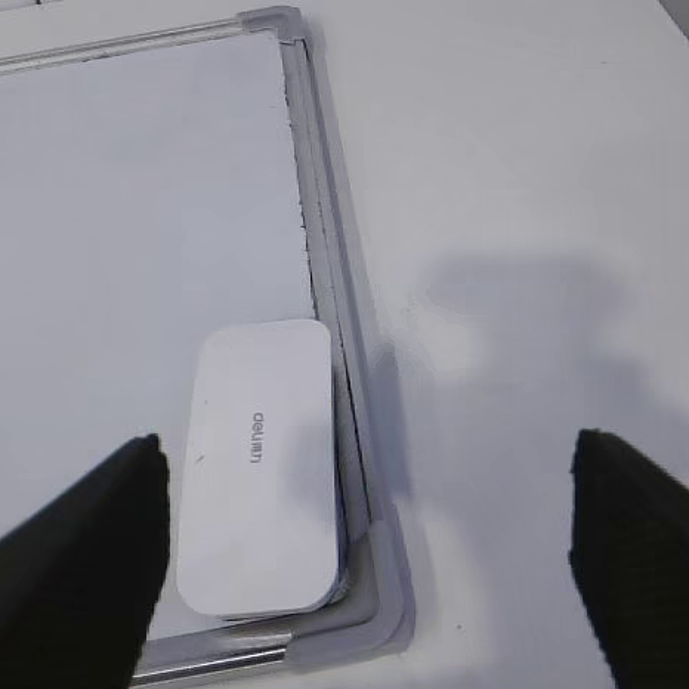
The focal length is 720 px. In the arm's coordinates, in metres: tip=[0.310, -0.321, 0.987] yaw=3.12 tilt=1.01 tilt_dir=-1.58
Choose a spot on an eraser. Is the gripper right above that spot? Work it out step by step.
Eraser: pixel (263, 466)
Where the gripper would land: (368, 655)
Error right in the picture ≈ -0.040 m
Error up in the picture ≈ 0.068 m
Picture right, in the arm's axes = (cos(yaw), sin(yaw)) = (cos(3.12), sin(3.12)) = (-1.000, 0.022)
Picture up, in the arm's axes = (-sin(yaw), cos(yaw)) = (-0.022, -1.000)
Move = error right × picture right + error up × picture up = -0.040 × (-1.000, 0.022) + 0.068 × (-0.022, -1.000) = (0.039, -0.069) m
Target = tip + move = (0.310, -0.321) + (0.039, -0.069) = (0.349, -0.390) m
Length of the move = √(0.039² + (-0.069)²) = 0.079 m
Lined up (within 0.02 m)? 0.079 ≥ 0.02, so no
